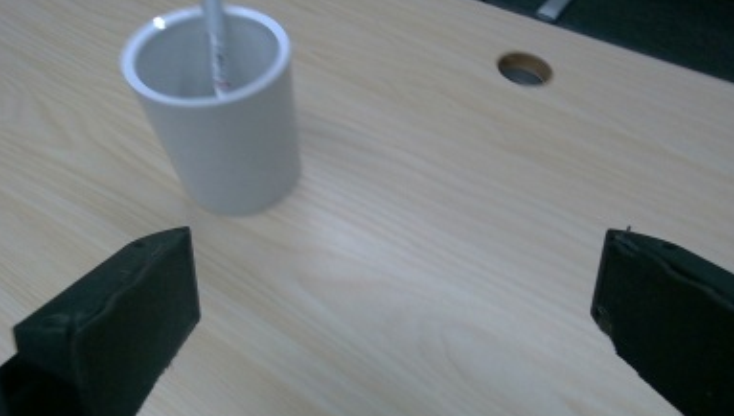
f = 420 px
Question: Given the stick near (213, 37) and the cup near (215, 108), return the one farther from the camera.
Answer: stick

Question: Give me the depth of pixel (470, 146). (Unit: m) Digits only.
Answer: 0.318

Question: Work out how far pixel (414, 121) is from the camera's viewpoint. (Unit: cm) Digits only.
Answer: 33.1

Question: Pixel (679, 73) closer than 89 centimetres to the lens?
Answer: yes

